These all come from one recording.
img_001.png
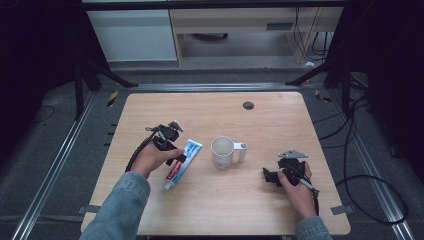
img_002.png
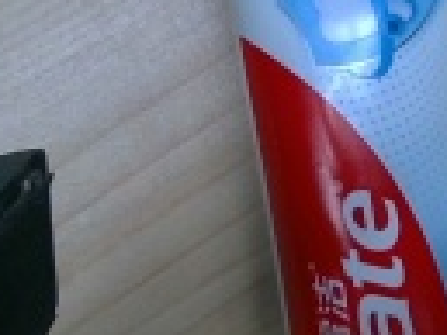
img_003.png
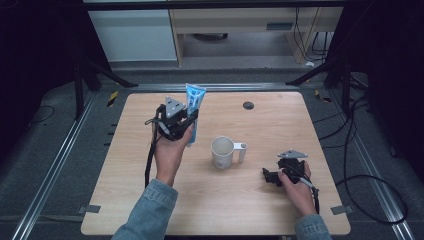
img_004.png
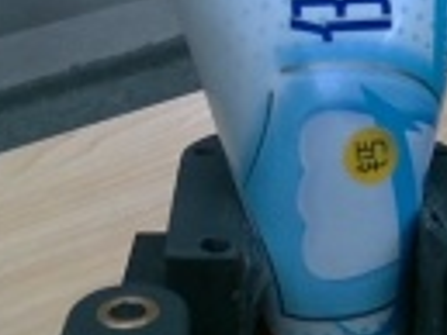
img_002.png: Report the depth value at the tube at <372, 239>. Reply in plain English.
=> Roughly 13.2 centimetres.
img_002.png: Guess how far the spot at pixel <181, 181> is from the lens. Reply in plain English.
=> Somewhere near 16.3 centimetres.
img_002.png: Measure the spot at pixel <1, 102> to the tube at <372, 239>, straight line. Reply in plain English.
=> Roughly 8.3 centimetres in a straight line.
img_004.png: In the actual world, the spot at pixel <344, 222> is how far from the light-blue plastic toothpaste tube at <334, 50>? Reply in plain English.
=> It comes to 1.9 centimetres.
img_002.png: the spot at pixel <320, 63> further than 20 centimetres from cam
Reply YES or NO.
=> NO
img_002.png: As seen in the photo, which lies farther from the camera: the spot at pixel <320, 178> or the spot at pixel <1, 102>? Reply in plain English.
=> Farther: the spot at pixel <1, 102>
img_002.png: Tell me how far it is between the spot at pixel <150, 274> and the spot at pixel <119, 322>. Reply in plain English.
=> Approximately 1.3 centimetres.
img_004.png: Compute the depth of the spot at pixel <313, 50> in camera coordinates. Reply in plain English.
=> Approximately 8.1 centimetres.
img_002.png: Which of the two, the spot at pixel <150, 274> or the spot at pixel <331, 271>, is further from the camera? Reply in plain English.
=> Looks like the spot at pixel <150, 274>.
